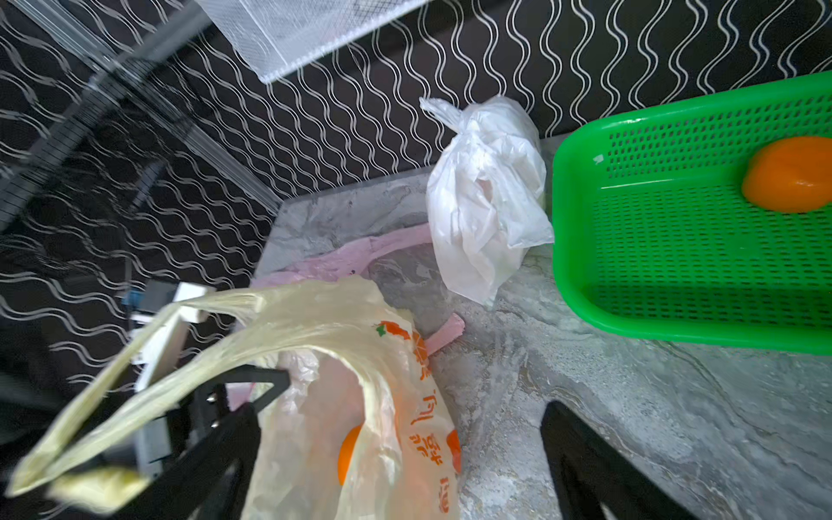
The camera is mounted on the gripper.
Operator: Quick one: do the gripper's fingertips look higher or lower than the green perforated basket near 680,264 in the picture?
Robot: lower
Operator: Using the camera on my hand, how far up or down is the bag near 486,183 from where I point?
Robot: up: 0.2 centimeters
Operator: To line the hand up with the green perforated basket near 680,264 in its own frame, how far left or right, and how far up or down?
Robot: right: 33.9 centimeters; down: 8.2 centimeters
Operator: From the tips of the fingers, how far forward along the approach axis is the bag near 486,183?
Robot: 29.5 centimeters
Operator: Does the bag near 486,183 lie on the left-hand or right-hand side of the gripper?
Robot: right
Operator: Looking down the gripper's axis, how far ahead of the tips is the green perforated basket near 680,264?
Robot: 25.6 centimeters
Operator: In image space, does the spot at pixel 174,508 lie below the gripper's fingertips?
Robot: yes
